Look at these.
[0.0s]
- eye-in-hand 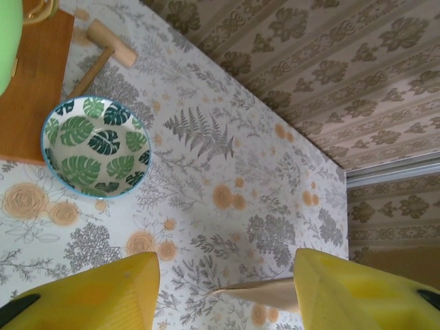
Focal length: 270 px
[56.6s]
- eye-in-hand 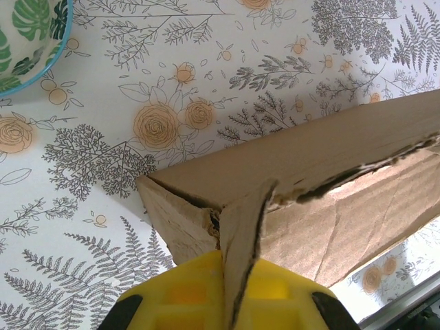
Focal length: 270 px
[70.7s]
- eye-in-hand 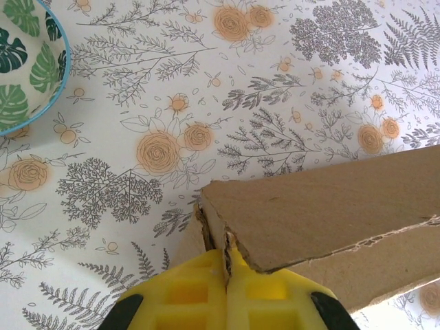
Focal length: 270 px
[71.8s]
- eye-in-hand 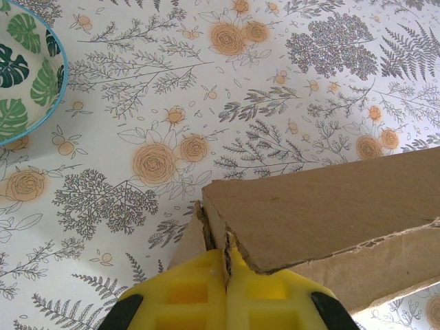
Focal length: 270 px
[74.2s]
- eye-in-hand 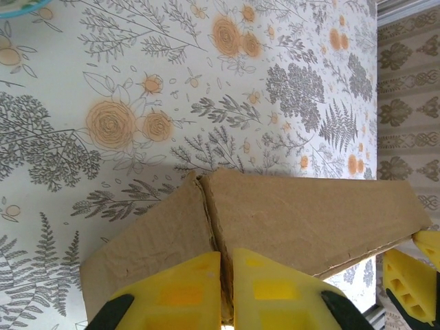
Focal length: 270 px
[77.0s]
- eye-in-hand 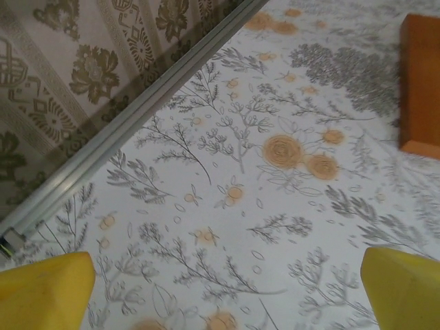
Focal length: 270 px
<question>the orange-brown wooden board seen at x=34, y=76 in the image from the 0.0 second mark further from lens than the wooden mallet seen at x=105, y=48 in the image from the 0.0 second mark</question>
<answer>no</answer>
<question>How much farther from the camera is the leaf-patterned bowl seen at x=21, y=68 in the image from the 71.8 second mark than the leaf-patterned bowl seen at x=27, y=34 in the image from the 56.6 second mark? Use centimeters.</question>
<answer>5 centimetres</answer>
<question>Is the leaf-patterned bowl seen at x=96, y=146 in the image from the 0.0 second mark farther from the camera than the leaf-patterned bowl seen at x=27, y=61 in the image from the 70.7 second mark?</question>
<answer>yes</answer>
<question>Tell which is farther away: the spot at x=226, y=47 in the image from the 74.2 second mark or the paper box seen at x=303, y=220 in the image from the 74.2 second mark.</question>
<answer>the spot at x=226, y=47 in the image from the 74.2 second mark</answer>
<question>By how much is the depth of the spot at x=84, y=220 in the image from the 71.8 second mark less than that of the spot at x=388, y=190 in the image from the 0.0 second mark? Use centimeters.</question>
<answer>57 centimetres</answer>
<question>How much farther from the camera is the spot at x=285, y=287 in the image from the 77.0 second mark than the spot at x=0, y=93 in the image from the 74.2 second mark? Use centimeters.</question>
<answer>3 centimetres</answer>
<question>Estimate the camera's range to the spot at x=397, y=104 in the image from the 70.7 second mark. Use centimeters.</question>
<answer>roughly 36 centimetres</answer>
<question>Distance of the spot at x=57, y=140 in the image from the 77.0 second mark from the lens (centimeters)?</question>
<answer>roughly 30 centimetres</answer>
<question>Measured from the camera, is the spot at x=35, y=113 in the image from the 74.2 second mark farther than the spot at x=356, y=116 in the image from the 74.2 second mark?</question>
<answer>no</answer>
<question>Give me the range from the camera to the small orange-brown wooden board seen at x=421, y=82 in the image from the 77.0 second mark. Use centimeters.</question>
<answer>roughly 29 centimetres</answer>
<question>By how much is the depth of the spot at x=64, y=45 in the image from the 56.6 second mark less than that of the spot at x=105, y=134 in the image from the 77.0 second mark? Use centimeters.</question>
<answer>13 centimetres</answer>
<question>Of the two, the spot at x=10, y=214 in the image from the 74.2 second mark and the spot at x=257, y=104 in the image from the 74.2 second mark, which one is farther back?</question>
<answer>the spot at x=257, y=104 in the image from the 74.2 second mark</answer>
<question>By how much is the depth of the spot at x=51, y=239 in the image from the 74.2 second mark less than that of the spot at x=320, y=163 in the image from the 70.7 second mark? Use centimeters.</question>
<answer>11 centimetres</answer>
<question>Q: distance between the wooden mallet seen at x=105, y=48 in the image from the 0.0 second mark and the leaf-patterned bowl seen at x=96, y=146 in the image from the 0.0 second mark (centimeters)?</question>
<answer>roughly 15 centimetres</answer>
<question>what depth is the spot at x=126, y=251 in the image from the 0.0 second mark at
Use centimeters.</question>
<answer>roughly 35 centimetres</answer>
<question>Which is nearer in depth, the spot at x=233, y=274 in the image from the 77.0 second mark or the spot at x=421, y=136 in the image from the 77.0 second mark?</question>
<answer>the spot at x=233, y=274 in the image from the 77.0 second mark</answer>
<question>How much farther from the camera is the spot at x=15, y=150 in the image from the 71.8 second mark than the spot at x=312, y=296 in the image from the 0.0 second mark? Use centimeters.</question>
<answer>15 centimetres</answer>
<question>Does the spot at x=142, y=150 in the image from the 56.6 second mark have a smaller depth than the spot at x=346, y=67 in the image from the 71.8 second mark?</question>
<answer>yes</answer>
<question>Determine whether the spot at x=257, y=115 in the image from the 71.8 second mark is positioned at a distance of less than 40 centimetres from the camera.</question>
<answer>yes</answer>
